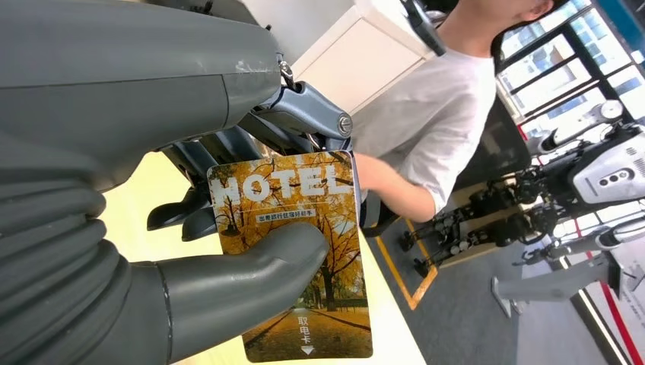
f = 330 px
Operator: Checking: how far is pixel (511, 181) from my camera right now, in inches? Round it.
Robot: Its depth is about 65 inches.
